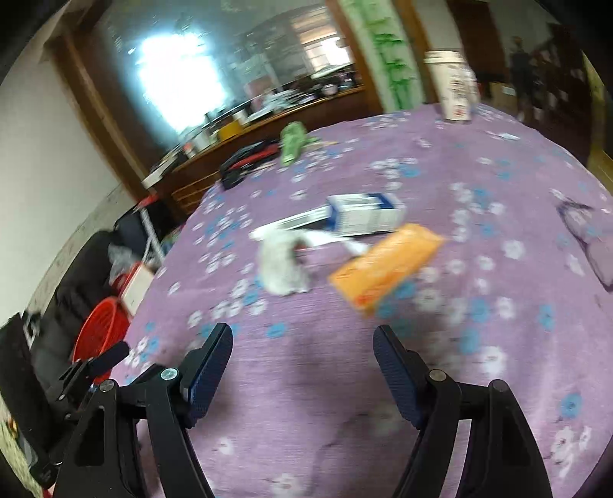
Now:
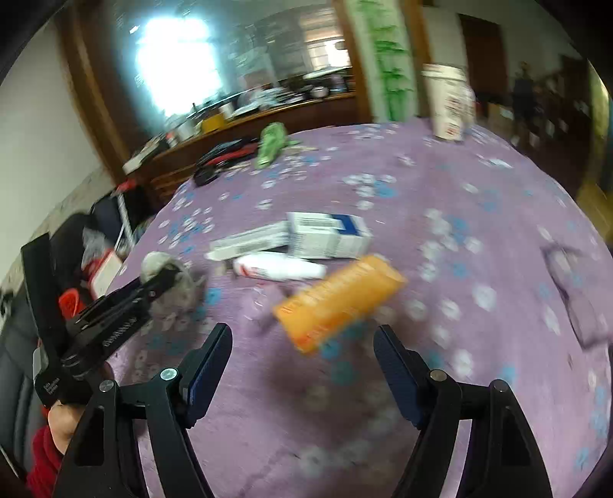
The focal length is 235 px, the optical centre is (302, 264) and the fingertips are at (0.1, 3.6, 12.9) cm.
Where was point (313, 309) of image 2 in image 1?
[368, 271]
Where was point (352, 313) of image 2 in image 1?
[403, 271]
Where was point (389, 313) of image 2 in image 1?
[432, 272]
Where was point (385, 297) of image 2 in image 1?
[429, 256]
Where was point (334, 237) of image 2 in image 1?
[375, 212]
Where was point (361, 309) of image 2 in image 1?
[410, 267]
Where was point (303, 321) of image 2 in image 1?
[360, 282]
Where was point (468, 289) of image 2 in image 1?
[498, 244]
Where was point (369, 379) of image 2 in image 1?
[426, 332]
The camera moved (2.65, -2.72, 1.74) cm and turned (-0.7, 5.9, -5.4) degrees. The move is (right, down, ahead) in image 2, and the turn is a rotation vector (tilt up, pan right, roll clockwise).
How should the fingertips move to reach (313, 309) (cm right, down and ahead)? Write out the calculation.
Match in image 1: (368, 271)
Lens distortion: small
With the camera's turn undone = (368, 271) rotated by (0.7, -5.9, 5.4) degrees = (342, 273)
Parallax in y = 273 − 309 = -36 px
Pixels from centre = 273 − 264 = 9 px
Depth = (focal length × move down − pixels from centre × move ahead) / parallax = (235 × (-2.72) − 9 × 1.74) / (-36) = (-639.2 − 15.66) / (-36) = -654.86 / (-36) = 18.2 cm
Right of the camera = (x − centre x) × depth / focal length = (313 − 302) × 18.2 / 235 = 0.9 cm
Down from the camera = (y − centre y) × depth / focal length = (309 − 264) × 18.2 / 235 = 3.5 cm
From the fingertips = (right, down, depth) − fingertips = (0.9, 3.5, 18.2) − (0.1, 3.6, 12.9) = (0.8, -0.1, 5.3) cm
Would the fingertips close on that exact spot? no
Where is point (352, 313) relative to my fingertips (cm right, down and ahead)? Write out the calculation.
Match in image 1: (403, 271)
Lens distortion: small
With the camera's turn undone = (403, 271) rotated by (0.7, -5.9, 5.4) degrees = (375, 276)
Parallax in y = 276 − 313 = -37 px
Pixels from centre = 276 − 264 = 12 px
Depth = (focal length × move down − pixels from centre × move ahead) / parallax = (235 × (-2.72) − 12 × 1.74) / (-37) = (-639.2 − 20.88) / (-37) = -660.08 / (-37) = 17.8 cm
Right of the camera = (x − centre x) × depth / focal length = (352 − 302) × 17.8 / 235 = 3.8 cm
Down from the camera = (y − centre y) × depth / focal length = (313 − 264) × 17.8 / 235 = 3.7 cm
From the fingertips = (right, down, depth) − fingertips = (3.8, 3.7, 17.8) − (0.1, 3.6, 12.9) = (3.7, 0.1, 4.9) cm
Would the fingertips close on that exact spot? no
